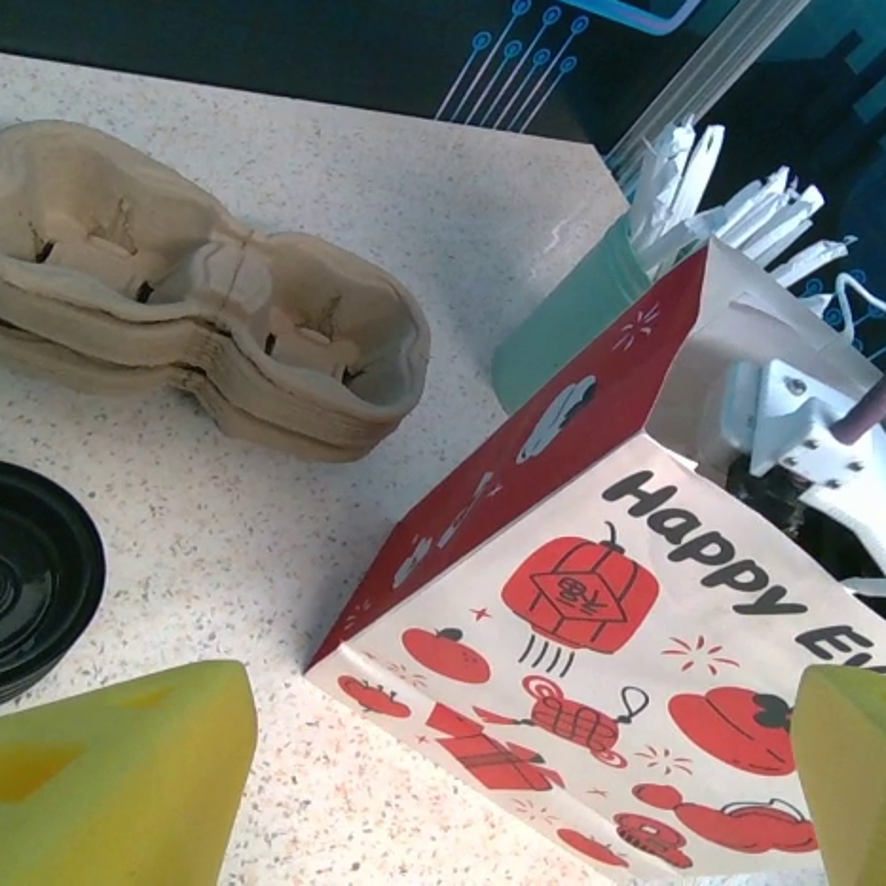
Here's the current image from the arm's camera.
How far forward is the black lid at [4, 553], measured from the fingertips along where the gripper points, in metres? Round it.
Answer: 0.16 metres
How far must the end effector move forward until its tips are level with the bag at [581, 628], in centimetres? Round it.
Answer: 12 centimetres
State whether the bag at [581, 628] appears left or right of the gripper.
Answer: right
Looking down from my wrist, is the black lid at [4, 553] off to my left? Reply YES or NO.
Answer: YES
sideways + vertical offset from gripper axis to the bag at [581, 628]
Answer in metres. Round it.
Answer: right 0.02 metres / down 0.10 metres
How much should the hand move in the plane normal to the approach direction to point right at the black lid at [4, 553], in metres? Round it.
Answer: left 0.20 metres / down 0.10 metres
